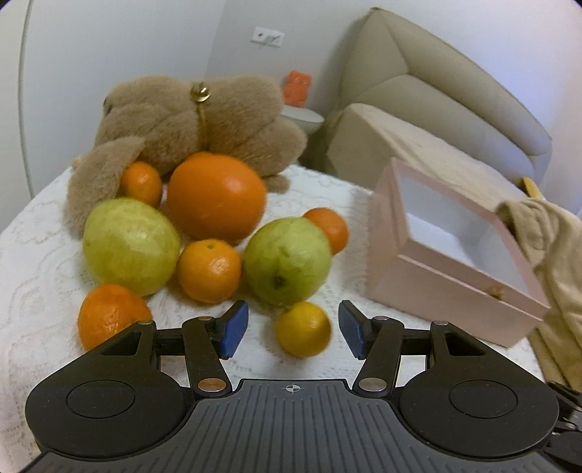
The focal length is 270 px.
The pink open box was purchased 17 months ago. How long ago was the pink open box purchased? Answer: The pink open box was purchased 17 months ago.
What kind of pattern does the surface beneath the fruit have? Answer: A fine speckled pattern
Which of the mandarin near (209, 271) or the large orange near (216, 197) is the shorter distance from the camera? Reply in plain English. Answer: The closer one is the mandarin.
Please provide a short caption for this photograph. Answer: Fruit, a plush toy and an open box
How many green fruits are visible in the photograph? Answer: There are two green fruits.
